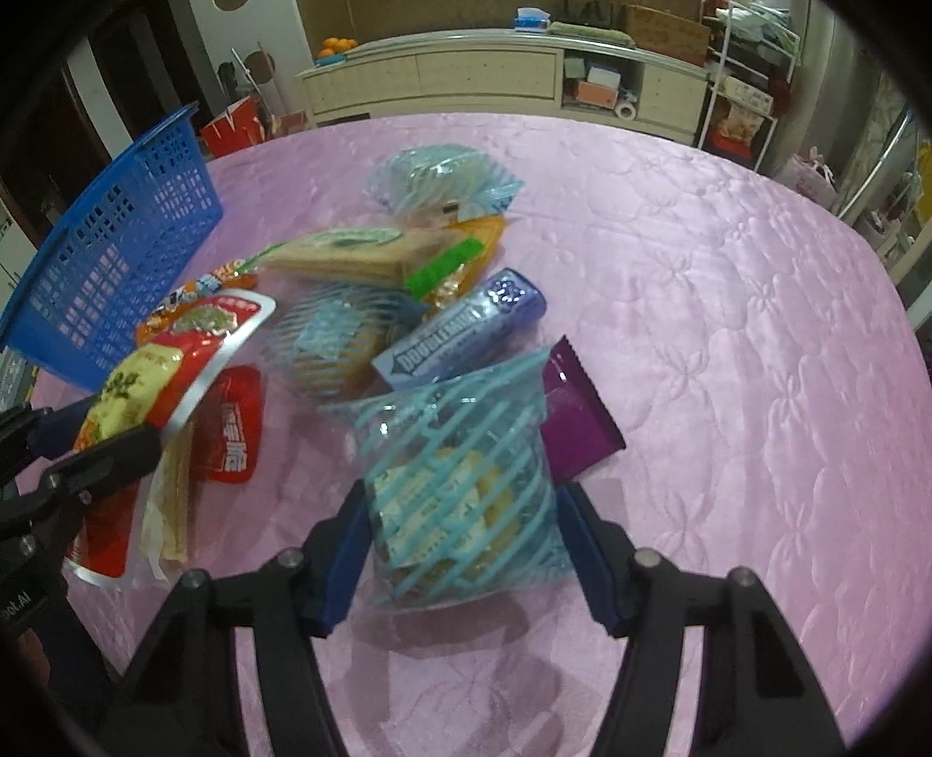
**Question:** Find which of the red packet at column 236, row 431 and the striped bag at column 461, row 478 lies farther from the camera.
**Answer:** the red packet

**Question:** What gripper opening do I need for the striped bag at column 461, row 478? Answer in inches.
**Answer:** 2.2 in

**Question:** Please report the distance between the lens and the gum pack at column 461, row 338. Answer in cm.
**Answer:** 14.2 cm

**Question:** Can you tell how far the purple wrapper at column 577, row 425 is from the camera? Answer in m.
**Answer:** 0.131 m

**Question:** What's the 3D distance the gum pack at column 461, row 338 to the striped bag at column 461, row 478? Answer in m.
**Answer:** 0.064 m

